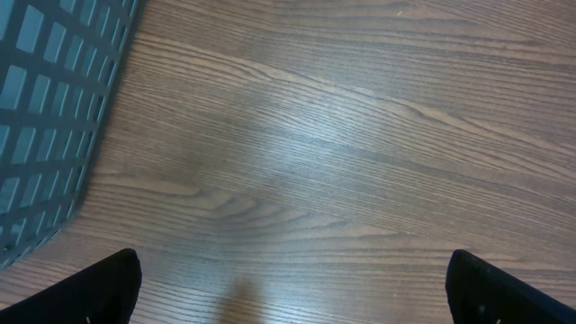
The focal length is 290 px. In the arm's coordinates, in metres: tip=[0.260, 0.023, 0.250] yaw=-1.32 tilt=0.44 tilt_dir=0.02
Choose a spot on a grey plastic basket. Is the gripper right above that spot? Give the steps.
Grey plastic basket: at (67, 37)
Going straight down, the gripper lands at: (265, 185)
Offset right in the picture: about -0.141 m
Offset up in the picture: about 0.117 m
Picture right, in the arm's axes = (cos(yaw), sin(yaw)) = (cos(-1.32), sin(-1.32)) = (0.248, -0.969)
Picture up, in the arm's axes = (-sin(yaw), cos(yaw)) = (0.969, 0.248)
Move = offset right * picture right + offset up * picture up = -0.141 * (0.248, -0.969) + 0.117 * (0.969, 0.248) = (0.078, 0.166) m
Goal = tip + move = (0.260, 0.023) + (0.078, 0.166) = (0.338, 0.189) m
Distance to move = sqrt(0.078^2 + 0.166^2) = 0.183 m
Lined up (within 0.02 m)? 0.183 >= 0.02, so no
